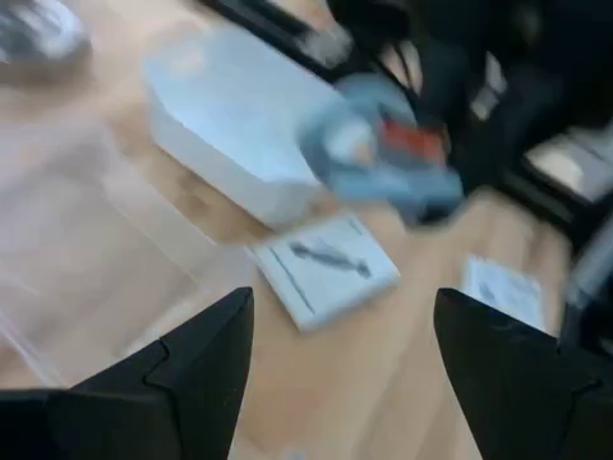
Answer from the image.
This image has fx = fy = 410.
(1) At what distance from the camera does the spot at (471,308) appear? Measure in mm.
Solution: It's about 89 mm away.
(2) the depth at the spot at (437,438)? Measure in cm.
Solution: Close to 32.8 cm.
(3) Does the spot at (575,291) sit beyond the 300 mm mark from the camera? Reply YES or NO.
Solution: YES
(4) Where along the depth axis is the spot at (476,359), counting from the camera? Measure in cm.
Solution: The camera is 8.4 cm from the spot at (476,359).
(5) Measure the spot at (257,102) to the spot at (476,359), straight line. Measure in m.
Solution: Estimated: 0.457 m.
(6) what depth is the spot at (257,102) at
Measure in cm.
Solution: It's 49.4 cm away.
